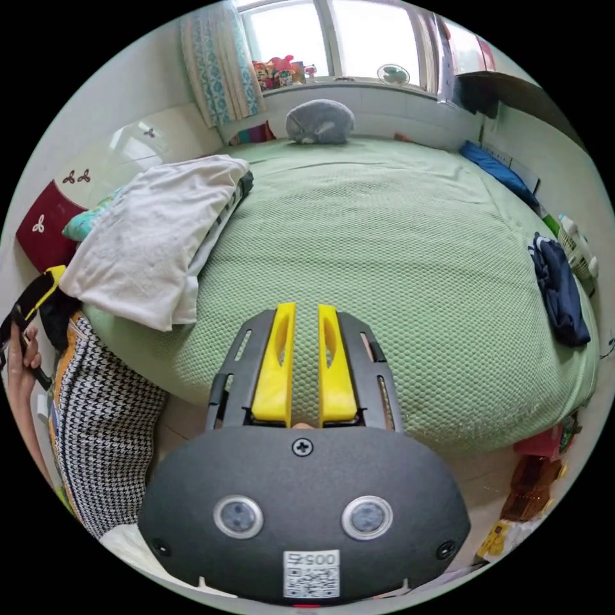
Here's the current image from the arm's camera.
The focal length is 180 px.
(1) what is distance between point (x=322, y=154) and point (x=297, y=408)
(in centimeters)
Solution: 100.8
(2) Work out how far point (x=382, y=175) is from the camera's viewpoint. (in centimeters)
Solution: 44.6
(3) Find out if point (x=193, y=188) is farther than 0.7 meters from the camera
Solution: No
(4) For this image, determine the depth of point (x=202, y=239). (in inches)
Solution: 10.6
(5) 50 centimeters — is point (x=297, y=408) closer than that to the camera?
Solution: Yes
